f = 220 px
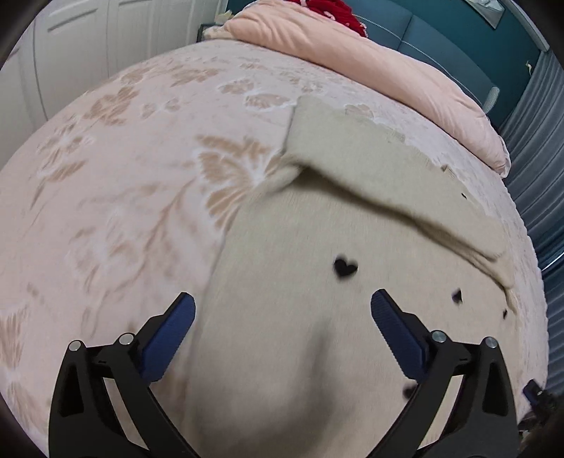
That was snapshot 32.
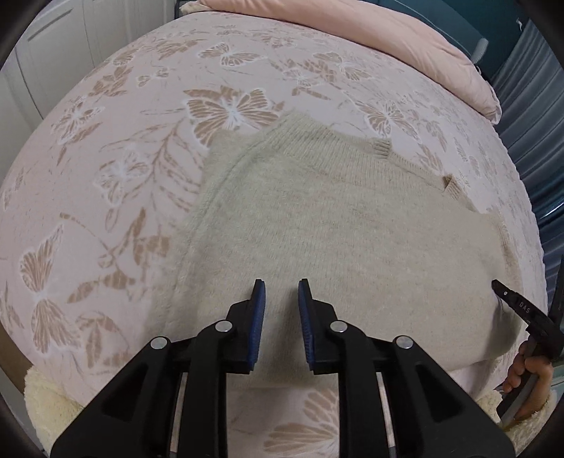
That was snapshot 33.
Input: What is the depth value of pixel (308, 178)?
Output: 202 mm
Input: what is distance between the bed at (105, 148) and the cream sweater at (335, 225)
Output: 269 mm
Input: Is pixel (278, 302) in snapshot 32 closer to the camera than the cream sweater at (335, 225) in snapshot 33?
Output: yes
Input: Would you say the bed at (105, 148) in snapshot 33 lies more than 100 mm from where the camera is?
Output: yes
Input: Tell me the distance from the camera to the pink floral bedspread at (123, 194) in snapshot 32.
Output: 146 mm
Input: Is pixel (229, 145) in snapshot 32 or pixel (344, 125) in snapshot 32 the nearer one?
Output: pixel (229, 145) in snapshot 32
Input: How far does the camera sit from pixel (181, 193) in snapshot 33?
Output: 181 mm
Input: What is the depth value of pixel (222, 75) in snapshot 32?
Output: 318 mm
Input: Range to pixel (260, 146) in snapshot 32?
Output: 228 mm
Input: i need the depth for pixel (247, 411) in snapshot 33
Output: 121 mm
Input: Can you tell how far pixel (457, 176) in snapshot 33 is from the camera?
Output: 316 mm
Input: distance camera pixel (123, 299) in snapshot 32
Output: 108 mm
